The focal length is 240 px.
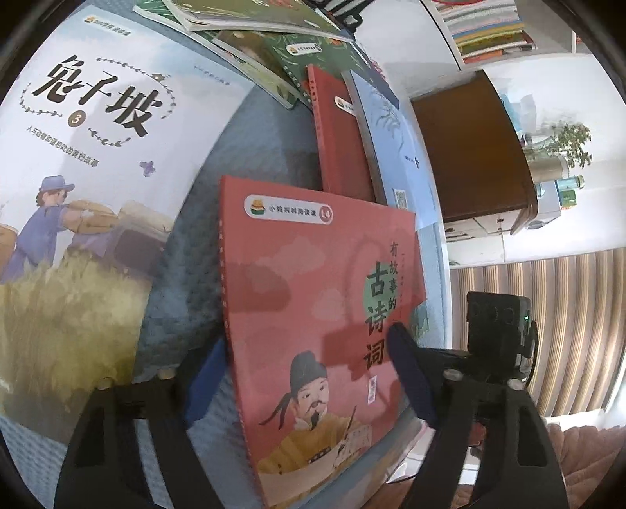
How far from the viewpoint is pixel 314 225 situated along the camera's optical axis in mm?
132

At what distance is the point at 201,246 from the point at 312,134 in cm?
12.3

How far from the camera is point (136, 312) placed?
8.0cm

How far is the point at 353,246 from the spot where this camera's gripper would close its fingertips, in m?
0.056

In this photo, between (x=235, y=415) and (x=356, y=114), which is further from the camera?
(x=356, y=114)

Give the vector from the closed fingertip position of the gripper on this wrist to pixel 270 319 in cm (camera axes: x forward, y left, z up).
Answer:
(-1.7, 1.9, 0.6)

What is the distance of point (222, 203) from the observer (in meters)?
0.098

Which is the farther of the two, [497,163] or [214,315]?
[497,163]

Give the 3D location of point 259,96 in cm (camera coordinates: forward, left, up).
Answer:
(13.6, 3.5, 11.3)

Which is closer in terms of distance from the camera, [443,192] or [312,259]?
[312,259]

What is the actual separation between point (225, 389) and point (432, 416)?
94mm

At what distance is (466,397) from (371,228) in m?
0.126

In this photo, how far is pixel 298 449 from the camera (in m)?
0.120

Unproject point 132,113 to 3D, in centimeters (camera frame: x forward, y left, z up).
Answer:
(7.9, 8.9, 7.3)

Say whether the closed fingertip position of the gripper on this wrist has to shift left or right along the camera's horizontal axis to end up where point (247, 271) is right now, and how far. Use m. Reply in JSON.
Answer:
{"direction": "left", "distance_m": 0.028}

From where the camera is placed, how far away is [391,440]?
0.703ft

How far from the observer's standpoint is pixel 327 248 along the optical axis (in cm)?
13.8

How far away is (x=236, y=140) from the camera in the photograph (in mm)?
123

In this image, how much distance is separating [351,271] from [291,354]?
2.52 inches

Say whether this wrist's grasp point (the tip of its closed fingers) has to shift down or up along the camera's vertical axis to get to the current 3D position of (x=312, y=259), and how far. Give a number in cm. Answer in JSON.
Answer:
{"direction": "up", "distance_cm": 3.5}

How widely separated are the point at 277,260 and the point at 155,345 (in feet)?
0.231

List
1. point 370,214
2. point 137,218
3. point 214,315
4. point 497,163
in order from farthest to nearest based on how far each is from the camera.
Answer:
point 497,163 → point 370,214 → point 214,315 → point 137,218

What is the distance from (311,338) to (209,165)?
109mm

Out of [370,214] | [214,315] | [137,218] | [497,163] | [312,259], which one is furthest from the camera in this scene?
[497,163]

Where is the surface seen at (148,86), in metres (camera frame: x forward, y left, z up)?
(0.082, 0.088, 0.094)

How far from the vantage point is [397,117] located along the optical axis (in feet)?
0.830

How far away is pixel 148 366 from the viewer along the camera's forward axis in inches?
3.12
